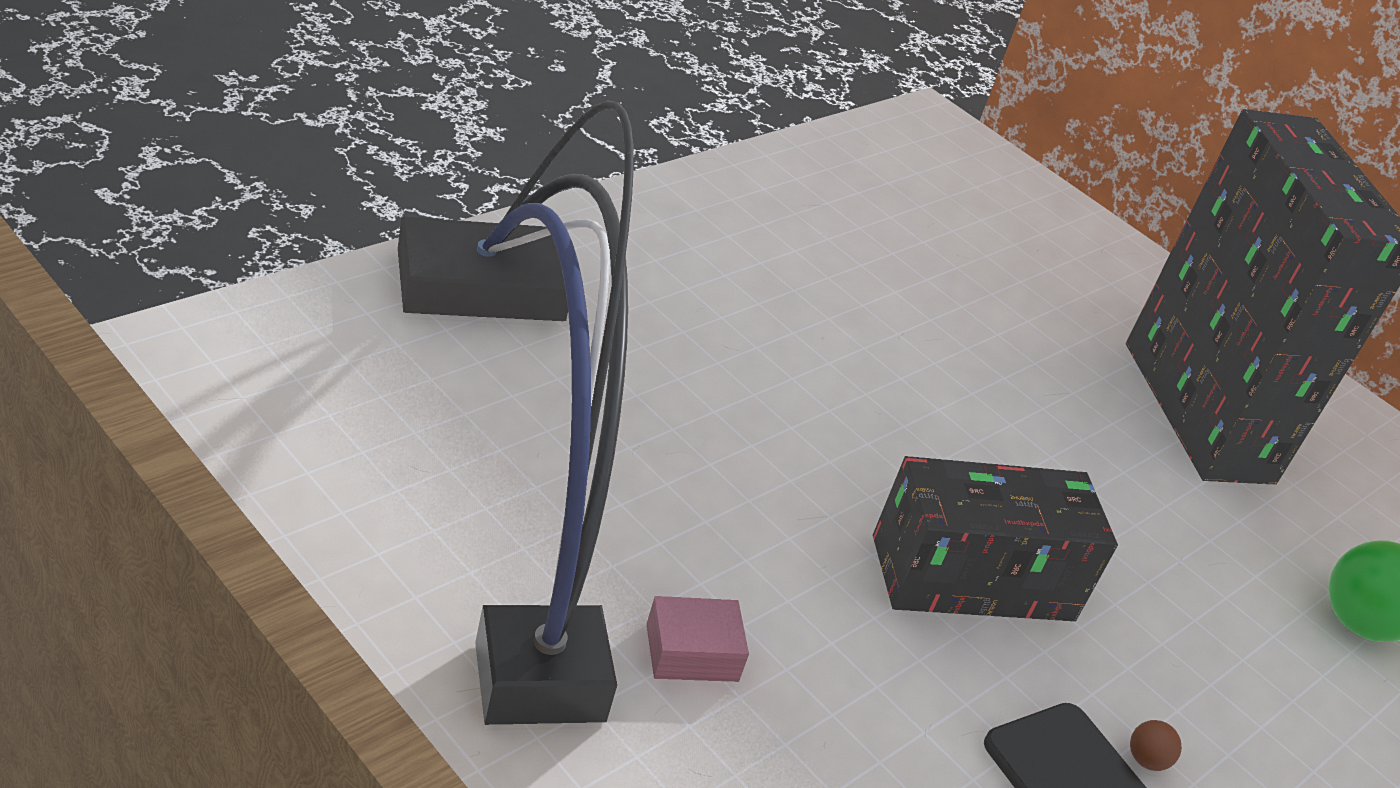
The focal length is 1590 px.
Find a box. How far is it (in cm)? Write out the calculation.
Location: (992, 540)
Edges: (874, 531), (1115, 548)
Size in the image = √((1115 - 874)² + (548 - 531)²) = 242 px
Actual size ≈ 14.9 cm
Depth = focal length · actual size / size in the image = 1590 · 14.9 / 242 = 97.9 cm
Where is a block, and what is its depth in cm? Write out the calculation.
Location: (697, 639)
Edges: (648, 637), (745, 640)
Size in the image = √((745 - 648)² + (640 - 637)²) = 97 px
Actual size ≈ 5.5 cm
Depth = focal length · actual size / size in the image = 1590 · 5.5 / 97 = 90.2 cm
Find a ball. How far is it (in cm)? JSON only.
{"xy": [1155, 745], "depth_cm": 91.1}
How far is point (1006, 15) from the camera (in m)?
3.260
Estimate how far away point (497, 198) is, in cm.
235.1
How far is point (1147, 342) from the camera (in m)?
1.234
